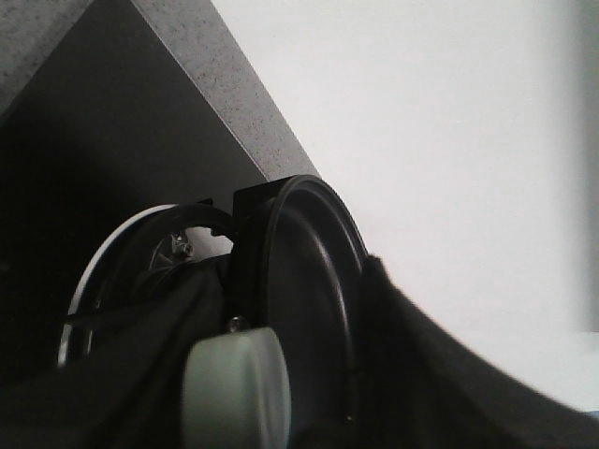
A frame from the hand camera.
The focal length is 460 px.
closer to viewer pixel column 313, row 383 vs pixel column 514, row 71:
Pixel column 313, row 383.
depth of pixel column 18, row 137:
190mm.
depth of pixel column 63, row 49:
222mm.
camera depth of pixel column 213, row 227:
279mm.
